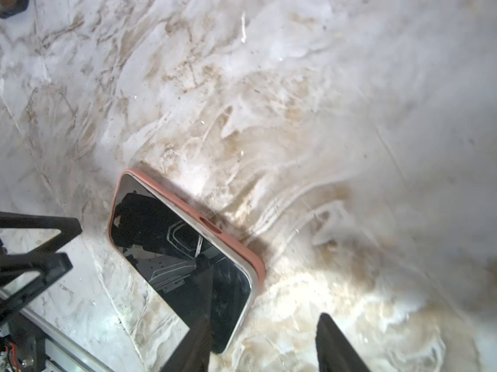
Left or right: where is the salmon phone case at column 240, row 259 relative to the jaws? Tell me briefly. Should be left.
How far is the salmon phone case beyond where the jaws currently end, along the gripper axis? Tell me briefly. 5.3 cm.
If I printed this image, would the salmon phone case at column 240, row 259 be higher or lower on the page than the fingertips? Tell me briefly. The salmon phone case at column 240, row 259 is higher in the image.
